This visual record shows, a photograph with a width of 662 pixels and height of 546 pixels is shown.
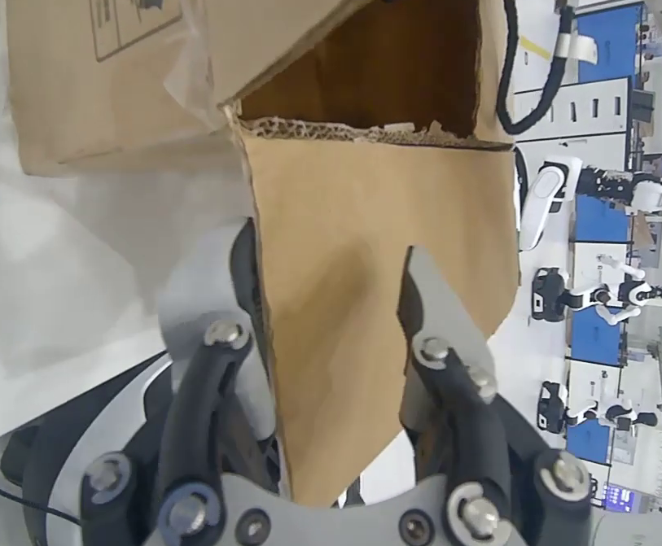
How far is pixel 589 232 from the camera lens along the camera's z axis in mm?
6139

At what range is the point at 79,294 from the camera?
0.219 m

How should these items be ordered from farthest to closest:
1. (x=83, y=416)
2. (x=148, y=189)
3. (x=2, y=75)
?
(x=83, y=416) → (x=148, y=189) → (x=2, y=75)

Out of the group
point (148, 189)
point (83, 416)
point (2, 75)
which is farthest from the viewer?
point (83, 416)

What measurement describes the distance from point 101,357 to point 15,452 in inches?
23.72

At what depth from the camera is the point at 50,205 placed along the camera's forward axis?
0.203 m

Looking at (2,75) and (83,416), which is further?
(83,416)

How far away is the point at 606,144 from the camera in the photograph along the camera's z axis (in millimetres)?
2525

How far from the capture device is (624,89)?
240.4cm

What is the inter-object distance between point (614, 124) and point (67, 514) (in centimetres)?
326.3

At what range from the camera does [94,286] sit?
22.5 centimetres

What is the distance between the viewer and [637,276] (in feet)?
15.349

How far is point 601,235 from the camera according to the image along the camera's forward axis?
6.052m

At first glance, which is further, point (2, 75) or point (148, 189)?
point (148, 189)

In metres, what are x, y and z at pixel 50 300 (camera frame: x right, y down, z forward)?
(-0.152, 0.015, 0.208)

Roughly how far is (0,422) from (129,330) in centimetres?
7.6

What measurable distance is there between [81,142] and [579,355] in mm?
7750

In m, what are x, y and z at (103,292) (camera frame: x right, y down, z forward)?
(-0.134, 0.012, 0.229)

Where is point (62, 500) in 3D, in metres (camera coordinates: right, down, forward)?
(-0.354, 0.299, 0.508)

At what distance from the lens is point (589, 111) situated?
2.546 m

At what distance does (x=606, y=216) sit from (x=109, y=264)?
7.322 metres

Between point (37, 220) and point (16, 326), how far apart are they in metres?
0.055
